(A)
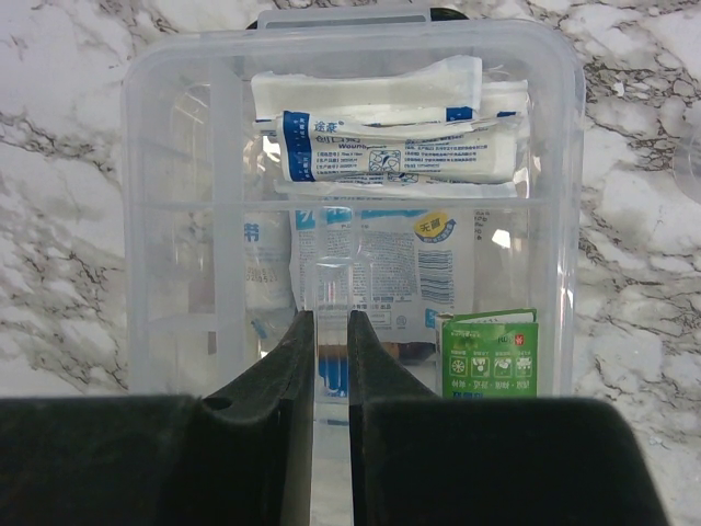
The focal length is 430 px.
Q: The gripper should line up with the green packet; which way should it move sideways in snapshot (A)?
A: right
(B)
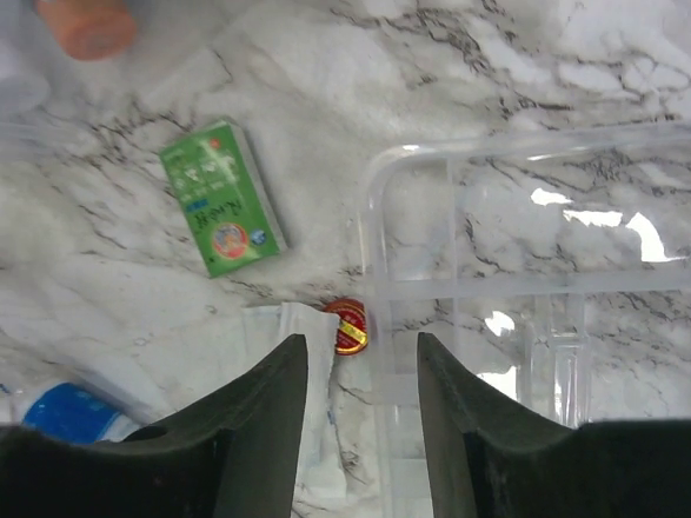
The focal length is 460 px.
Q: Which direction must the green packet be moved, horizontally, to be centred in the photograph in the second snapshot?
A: right
